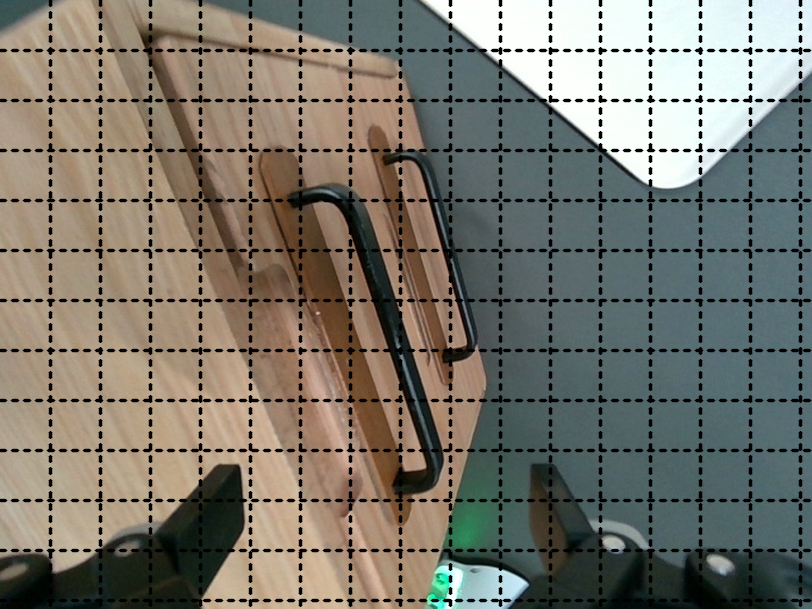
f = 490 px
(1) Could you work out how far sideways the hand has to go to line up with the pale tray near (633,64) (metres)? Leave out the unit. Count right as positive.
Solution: +0.189
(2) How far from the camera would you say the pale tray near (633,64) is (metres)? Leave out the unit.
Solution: 0.395
